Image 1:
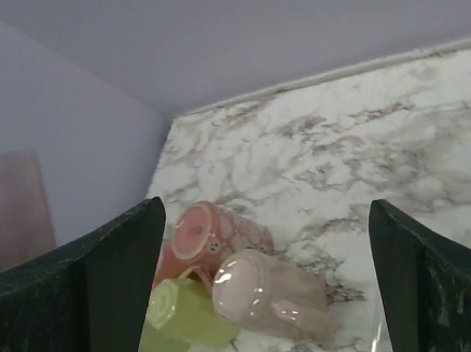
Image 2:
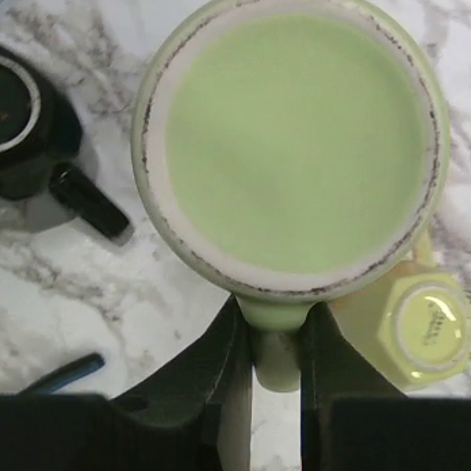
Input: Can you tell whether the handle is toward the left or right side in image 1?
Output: right
